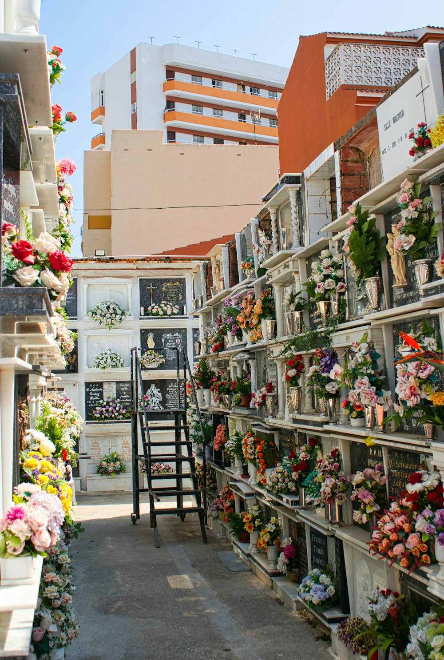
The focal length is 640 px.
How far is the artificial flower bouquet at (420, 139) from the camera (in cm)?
468.0
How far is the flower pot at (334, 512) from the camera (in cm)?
635.2
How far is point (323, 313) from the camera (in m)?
6.711
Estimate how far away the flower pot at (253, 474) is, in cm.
972.7
